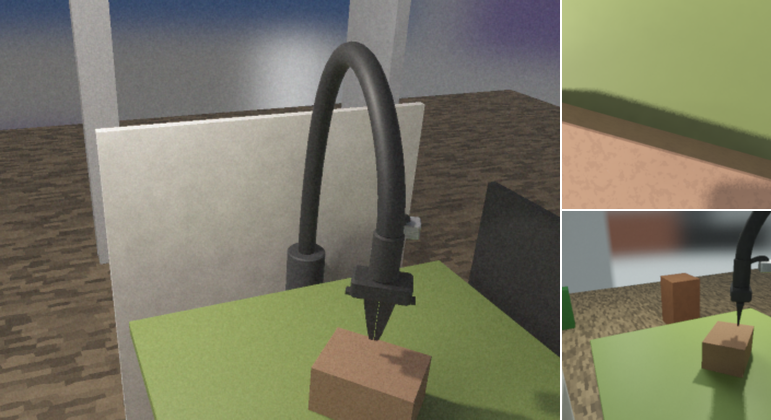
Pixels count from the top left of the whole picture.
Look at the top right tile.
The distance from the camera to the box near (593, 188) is 19.0cm.
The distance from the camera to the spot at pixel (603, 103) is 27.7cm.
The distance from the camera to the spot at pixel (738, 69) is 27.7cm.
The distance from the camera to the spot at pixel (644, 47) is 27.6cm.
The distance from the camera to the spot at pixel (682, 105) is 27.8cm.
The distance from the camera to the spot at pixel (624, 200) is 19.1cm.
